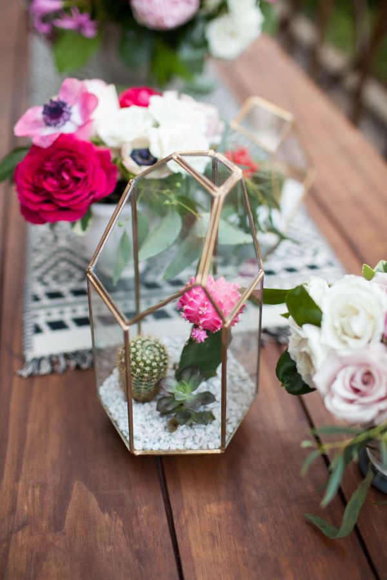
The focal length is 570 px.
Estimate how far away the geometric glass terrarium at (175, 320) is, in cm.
62.9
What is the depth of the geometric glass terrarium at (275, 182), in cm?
100.9
